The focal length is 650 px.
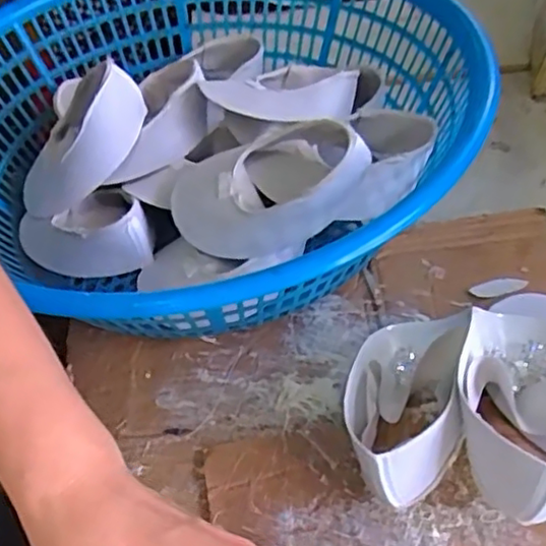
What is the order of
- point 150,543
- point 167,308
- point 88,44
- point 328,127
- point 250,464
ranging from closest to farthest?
point 150,543, point 167,308, point 250,464, point 328,127, point 88,44

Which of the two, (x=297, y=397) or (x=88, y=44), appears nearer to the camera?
(x=297, y=397)

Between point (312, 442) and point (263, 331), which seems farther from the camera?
point (263, 331)

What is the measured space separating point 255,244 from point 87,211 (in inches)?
7.82

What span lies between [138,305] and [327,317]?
20.1 centimetres

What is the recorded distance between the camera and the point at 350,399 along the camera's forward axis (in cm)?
46.2

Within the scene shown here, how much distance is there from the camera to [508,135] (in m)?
0.72

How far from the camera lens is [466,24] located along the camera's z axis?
60.5 cm

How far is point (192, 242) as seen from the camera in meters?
0.56

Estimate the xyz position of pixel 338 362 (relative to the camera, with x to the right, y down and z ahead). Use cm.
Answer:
(5.3, 7.5, 53.0)

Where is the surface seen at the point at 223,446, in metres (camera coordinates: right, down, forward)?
(-0.038, 0.134, 0.481)

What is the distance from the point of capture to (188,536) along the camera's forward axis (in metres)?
0.25

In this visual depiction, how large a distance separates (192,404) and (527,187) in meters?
0.42

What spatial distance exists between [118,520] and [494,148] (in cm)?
59.6

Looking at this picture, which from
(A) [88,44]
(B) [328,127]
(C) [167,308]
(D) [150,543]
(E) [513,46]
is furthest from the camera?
(E) [513,46]

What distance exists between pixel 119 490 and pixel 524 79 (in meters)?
0.70

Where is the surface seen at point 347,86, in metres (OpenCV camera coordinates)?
(0.071, -0.177, 0.648)

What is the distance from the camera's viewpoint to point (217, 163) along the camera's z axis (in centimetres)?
57.7

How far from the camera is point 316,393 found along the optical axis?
20.17 inches

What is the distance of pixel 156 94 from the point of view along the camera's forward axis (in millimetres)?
690

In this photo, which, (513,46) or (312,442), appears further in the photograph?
(513,46)

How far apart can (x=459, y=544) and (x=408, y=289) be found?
223 millimetres

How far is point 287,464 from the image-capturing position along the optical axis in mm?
467
